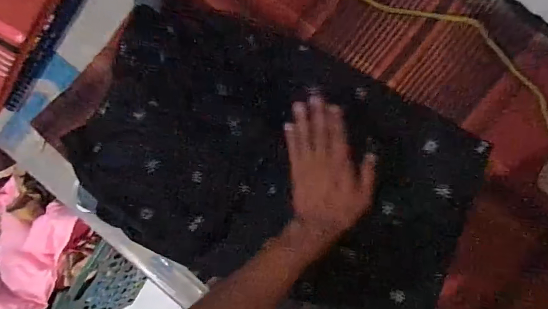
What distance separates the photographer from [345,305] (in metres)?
0.537

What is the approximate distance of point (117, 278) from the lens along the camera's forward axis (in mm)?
951

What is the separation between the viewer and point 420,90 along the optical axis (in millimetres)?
542

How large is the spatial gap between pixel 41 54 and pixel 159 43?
211 millimetres

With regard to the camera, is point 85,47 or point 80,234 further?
point 80,234

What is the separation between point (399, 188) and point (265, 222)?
8.20 inches

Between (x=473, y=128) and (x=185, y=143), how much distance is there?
424 mm

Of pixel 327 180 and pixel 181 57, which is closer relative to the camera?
pixel 327 180

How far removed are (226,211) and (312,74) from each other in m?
0.241

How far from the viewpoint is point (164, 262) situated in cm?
58.5

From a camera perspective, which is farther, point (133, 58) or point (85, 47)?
point (85, 47)

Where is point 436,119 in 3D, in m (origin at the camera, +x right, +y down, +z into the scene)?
(0.241, -0.052, 0.537)

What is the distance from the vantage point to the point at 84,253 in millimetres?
891

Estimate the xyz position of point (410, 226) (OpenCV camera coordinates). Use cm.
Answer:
(20.5, 10.9, 54.0)

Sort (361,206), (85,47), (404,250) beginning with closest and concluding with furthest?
(361,206) < (404,250) < (85,47)

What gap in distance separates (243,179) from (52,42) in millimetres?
387

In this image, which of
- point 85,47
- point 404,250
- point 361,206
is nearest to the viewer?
point 361,206

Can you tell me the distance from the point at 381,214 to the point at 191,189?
0.287 m

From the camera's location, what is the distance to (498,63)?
524 millimetres

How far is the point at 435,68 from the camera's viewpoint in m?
0.541

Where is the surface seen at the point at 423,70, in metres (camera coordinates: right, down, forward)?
(0.222, -0.124, 0.544)

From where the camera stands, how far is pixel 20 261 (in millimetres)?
959

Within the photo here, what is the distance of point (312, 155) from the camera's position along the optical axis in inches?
20.20
